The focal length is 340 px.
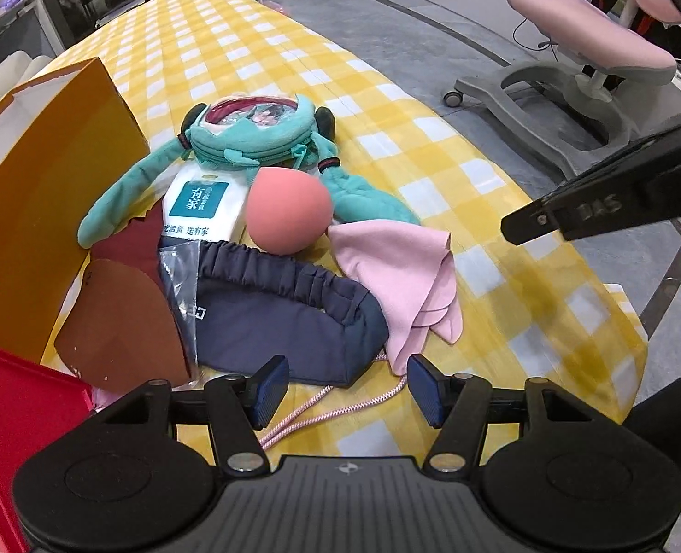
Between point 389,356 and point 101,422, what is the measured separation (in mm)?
141

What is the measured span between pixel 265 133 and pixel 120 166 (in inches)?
5.55

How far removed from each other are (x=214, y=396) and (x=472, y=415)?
0.226 feet

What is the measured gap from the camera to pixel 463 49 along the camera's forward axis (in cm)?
103.6

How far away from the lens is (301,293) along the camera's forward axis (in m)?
0.194

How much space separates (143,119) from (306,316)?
298 mm

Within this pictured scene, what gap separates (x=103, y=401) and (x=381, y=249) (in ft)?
0.638

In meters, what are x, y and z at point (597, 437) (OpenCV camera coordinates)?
(0.058, 0.036, 0.055)

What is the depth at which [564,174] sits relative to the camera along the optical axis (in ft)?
2.186

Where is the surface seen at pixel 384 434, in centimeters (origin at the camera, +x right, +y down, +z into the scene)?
(2.2, 8.2, 16.3)

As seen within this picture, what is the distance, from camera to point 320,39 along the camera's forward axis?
350 millimetres

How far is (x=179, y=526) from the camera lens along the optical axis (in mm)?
39

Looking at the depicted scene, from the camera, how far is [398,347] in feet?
0.577

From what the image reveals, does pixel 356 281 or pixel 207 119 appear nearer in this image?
pixel 356 281

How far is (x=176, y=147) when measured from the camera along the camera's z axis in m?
0.228

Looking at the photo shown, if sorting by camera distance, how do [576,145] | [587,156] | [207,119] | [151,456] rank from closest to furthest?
[151,456]
[207,119]
[587,156]
[576,145]

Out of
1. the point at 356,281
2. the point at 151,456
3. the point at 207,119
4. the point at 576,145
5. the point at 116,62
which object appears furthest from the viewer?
the point at 576,145

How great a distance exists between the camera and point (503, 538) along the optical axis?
3.7cm

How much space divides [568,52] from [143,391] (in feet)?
3.010

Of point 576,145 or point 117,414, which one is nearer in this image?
point 117,414

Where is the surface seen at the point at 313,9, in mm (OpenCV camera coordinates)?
(-135, -1274, 1274)

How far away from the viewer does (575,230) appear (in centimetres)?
9.6

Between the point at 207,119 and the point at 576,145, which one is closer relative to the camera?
the point at 207,119
